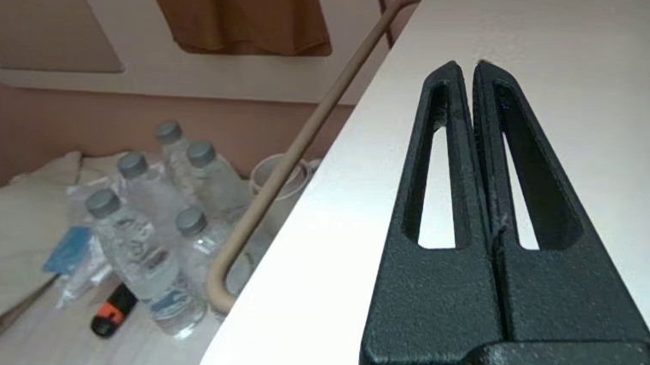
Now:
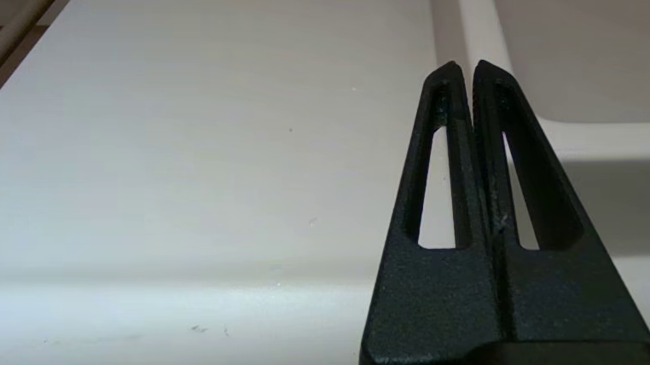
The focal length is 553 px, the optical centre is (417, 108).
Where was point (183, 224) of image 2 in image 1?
hidden
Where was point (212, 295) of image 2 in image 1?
out of view
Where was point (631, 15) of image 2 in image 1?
out of view
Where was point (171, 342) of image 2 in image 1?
out of view
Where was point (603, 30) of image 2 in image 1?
out of view
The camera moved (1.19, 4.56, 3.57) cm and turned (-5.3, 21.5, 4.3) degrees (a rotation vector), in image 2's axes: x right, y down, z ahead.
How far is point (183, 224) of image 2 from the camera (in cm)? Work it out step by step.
Same point in image 1: hidden, so can't triangulate
Depth ≈ 22.1 cm
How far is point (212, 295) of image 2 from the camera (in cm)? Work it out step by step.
Same point in image 1: out of view, so can't triangulate
Depth ≈ 19.9 cm
